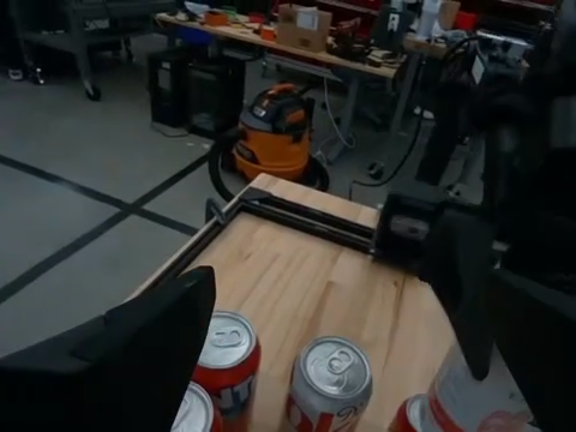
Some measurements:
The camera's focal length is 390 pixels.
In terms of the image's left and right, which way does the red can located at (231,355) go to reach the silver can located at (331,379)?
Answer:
right
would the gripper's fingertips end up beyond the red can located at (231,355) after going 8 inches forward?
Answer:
yes
